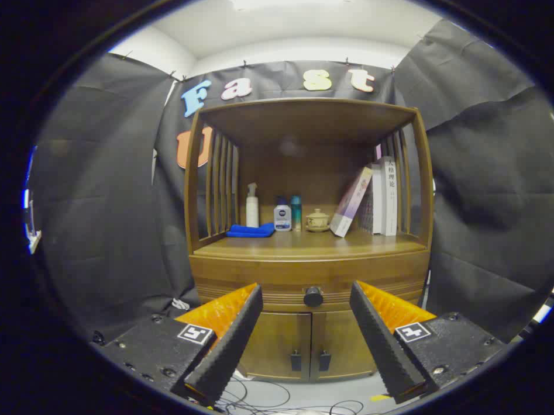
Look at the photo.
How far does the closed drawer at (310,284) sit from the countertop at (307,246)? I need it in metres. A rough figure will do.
~0.12 metres
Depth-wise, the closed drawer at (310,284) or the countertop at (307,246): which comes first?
the closed drawer
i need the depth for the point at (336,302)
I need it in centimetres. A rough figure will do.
~33 centimetres
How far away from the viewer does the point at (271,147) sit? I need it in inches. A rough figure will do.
~28 inches
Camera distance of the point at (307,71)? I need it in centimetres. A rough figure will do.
~109 centimetres
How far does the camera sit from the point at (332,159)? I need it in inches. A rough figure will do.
~26 inches
